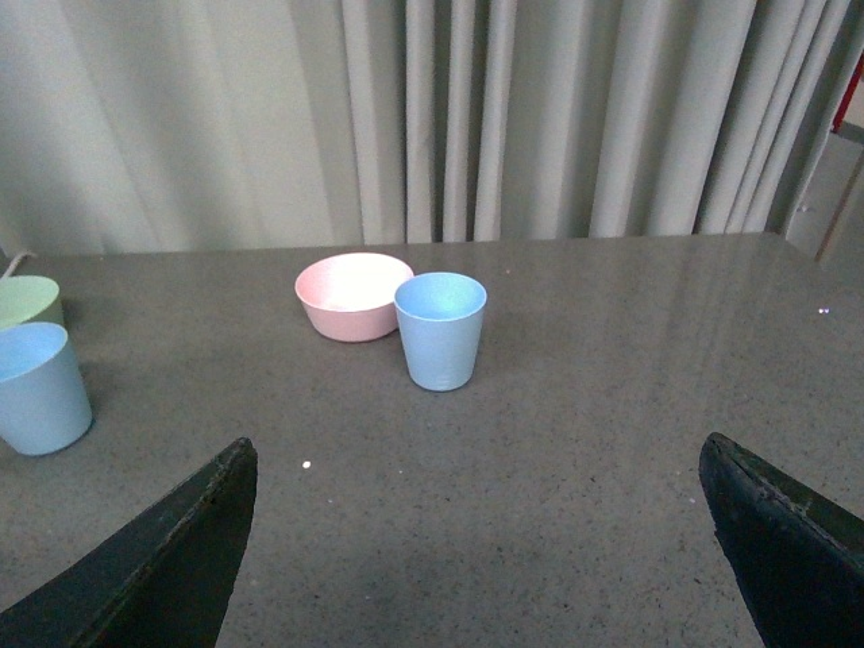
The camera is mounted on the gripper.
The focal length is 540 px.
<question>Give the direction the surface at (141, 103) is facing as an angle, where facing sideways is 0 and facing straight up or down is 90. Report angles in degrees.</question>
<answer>3</answer>
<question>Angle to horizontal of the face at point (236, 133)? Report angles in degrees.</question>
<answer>87</answer>
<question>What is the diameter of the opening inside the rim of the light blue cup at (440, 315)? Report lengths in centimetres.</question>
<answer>7.3</answer>
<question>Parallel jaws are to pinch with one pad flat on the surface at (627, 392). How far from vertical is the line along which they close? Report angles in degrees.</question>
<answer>0</answer>
